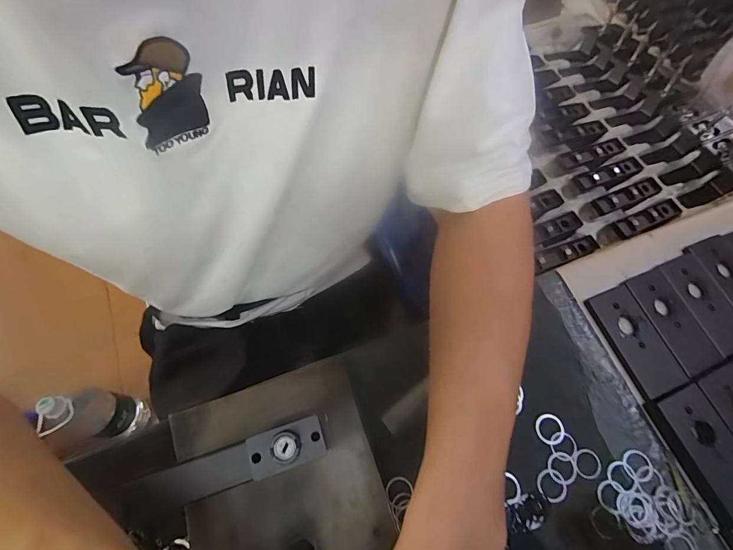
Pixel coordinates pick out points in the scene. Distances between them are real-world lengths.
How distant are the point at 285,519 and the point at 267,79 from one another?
1.019ft

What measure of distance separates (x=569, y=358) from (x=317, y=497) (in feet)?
0.870

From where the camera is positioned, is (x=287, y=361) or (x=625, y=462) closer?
(x=625, y=462)

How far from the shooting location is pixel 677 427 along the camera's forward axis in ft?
1.103

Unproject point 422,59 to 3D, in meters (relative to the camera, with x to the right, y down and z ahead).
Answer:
(0.037, -0.140, 0.244)

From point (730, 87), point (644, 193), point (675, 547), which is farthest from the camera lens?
point (730, 87)

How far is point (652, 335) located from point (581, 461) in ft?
0.485

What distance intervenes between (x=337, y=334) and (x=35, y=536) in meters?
0.312

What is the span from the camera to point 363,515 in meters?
0.288

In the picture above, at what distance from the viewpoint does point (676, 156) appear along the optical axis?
0.691m

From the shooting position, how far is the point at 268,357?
17.08 inches

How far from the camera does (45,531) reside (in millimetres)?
198

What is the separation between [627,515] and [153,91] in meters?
0.465

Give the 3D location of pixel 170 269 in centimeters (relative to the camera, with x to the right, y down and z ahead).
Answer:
(-17.3, -0.5, 33.0)

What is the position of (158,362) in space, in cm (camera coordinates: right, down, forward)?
(-25.9, 10.9, 46.6)

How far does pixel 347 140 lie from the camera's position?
11.37 inches

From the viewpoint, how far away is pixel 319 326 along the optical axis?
47.9cm

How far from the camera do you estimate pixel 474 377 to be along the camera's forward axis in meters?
0.232

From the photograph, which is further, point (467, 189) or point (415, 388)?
point (415, 388)

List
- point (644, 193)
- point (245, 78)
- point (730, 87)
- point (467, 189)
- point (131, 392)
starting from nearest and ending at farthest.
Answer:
point (245, 78) → point (467, 189) → point (644, 193) → point (730, 87) → point (131, 392)

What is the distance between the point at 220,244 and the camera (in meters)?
0.325

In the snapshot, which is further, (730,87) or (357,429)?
(730,87)

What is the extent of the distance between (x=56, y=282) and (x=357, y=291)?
45.1cm
